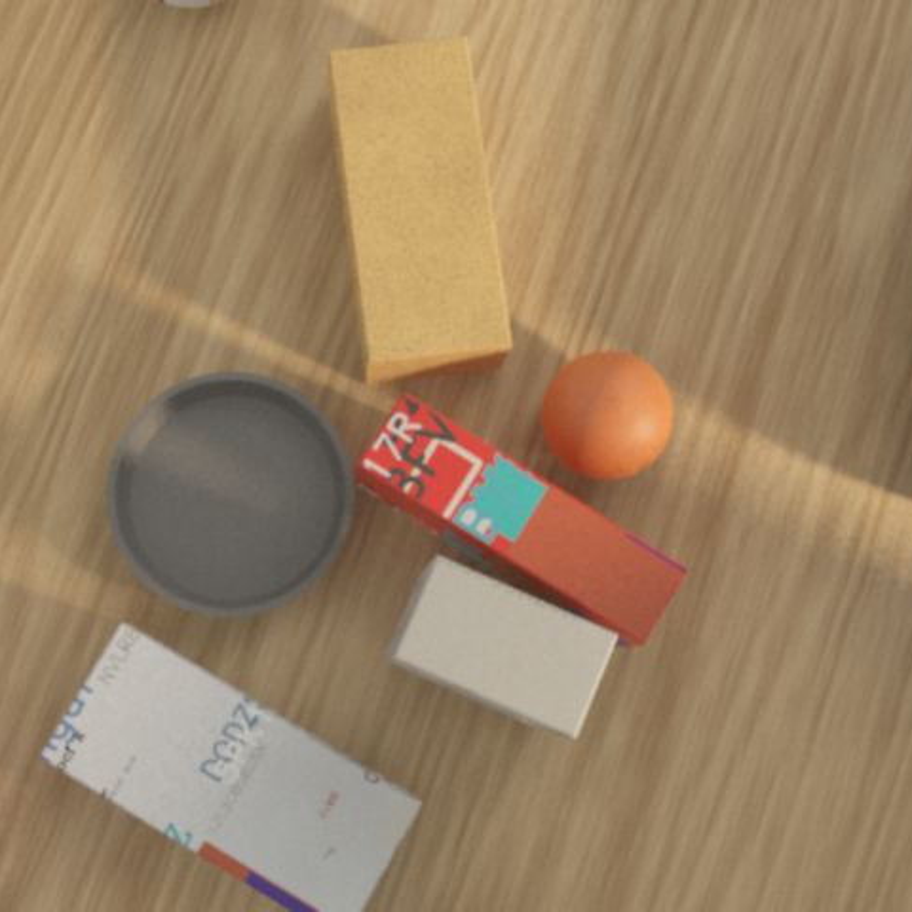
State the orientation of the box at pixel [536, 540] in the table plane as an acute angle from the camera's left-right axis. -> About 32 deg
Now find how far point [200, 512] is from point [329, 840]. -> About 109 millimeters
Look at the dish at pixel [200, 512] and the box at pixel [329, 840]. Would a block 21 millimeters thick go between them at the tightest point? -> No
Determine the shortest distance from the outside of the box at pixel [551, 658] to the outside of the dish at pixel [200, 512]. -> About 26 millimeters
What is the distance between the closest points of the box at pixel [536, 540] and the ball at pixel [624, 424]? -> About 12 millimeters
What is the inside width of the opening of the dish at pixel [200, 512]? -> About 72 millimeters
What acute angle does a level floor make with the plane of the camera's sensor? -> About 10 deg
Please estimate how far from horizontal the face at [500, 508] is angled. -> About 0 deg
